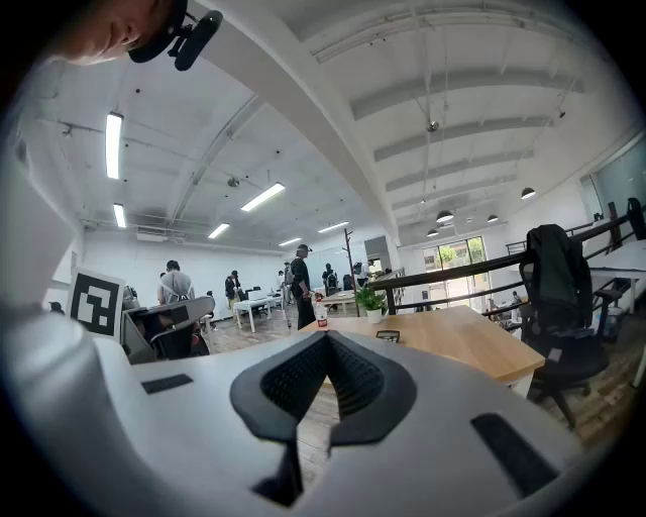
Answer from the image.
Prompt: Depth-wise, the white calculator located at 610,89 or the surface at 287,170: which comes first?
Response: I don't see any white calculator in this image.

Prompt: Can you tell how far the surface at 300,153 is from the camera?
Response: The surface at 300,153 sits 9.4 ft from the camera.

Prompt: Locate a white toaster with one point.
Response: The camera can't see the white toaster from here.

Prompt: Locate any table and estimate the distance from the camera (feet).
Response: 454,338, 1.7 ft

